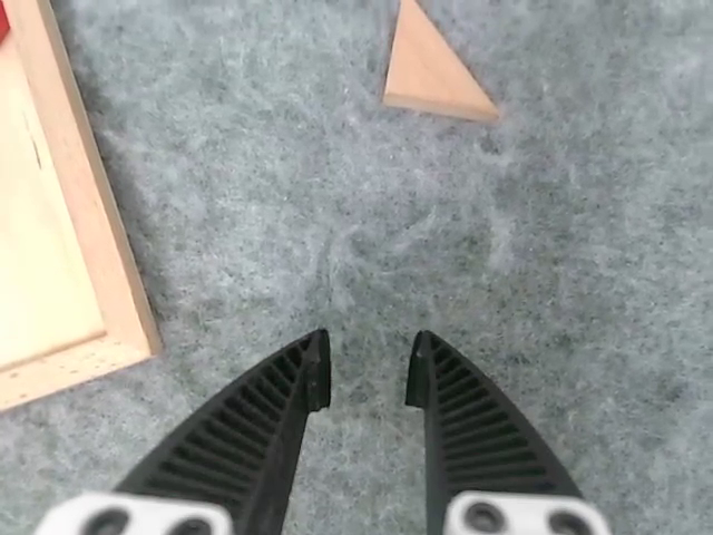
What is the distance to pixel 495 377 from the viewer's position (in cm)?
15.1

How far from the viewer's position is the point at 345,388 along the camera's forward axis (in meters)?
0.148

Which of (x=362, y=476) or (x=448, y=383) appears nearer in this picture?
(x=448, y=383)

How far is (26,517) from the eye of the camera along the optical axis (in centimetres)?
14.3

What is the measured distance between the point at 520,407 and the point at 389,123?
0.309ft

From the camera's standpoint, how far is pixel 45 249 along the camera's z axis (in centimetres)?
14.7

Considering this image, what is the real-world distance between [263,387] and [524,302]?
0.281 feet

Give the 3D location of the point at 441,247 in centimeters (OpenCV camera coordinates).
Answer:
(2.7, -0.4, 15.3)

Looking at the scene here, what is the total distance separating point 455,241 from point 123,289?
9.6 cm

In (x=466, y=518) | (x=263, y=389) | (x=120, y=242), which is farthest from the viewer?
(x=120, y=242)

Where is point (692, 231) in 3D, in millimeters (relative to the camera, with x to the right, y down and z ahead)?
(105, -9, 156)

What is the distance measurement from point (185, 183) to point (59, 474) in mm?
91

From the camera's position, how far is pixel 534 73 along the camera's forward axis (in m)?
0.158

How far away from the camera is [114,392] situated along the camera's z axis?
147 mm

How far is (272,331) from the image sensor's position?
0.490 feet

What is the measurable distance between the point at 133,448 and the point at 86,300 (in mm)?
45

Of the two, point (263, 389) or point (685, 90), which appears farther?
point (685, 90)

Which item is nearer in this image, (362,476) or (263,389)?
(263,389)

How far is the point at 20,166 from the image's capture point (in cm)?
14.8

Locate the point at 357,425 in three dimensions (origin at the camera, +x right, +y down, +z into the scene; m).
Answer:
(0.002, 0.048, 0.147)

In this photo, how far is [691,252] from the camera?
0.510 feet

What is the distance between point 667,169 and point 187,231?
148mm

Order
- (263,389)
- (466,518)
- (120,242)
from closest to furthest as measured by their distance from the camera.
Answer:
(466,518) < (263,389) < (120,242)
